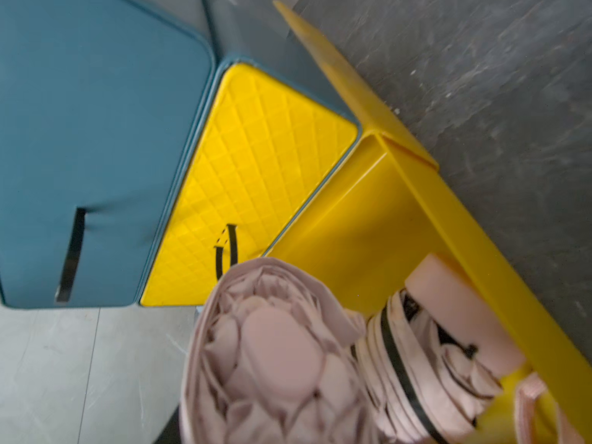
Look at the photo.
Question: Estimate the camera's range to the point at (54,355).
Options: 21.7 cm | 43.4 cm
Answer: 43.4 cm

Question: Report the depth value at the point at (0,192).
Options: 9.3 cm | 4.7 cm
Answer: 9.3 cm

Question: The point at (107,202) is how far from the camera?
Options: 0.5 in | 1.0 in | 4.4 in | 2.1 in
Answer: 4.4 in

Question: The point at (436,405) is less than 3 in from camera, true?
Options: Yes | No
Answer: No

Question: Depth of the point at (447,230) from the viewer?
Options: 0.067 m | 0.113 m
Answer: 0.113 m

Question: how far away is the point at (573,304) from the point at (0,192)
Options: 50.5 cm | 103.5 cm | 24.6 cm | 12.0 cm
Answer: 24.6 cm

